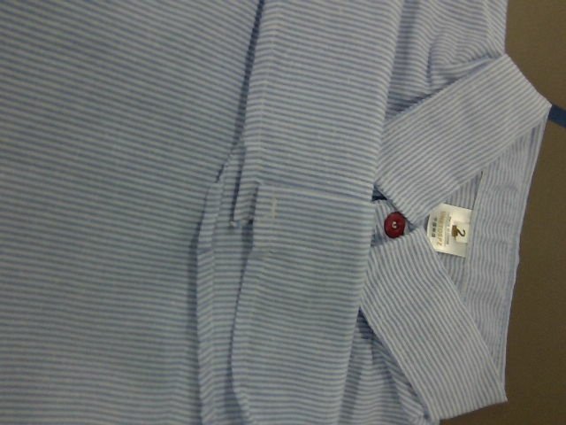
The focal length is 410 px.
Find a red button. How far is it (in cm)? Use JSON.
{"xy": [393, 225], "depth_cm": 20.3}
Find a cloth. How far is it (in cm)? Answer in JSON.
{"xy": [203, 270], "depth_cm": 16.4}
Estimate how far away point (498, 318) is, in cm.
22.5
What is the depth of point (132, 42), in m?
0.16
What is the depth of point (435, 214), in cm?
21.2
